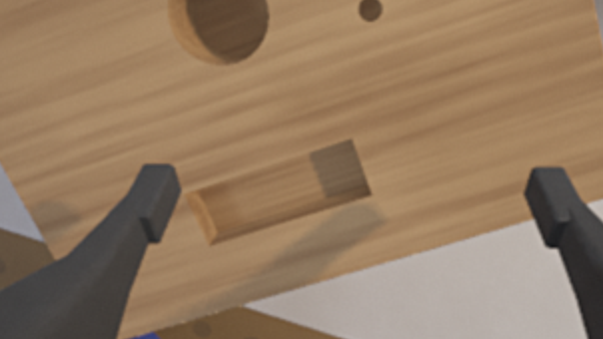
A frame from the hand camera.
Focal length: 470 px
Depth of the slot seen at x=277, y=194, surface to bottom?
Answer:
0.4 inches
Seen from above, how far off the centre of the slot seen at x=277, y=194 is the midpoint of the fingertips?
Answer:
1.0 inches
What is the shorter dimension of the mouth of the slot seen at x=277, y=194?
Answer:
0.7 inches
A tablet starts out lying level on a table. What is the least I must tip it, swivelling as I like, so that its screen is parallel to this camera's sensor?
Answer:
21°
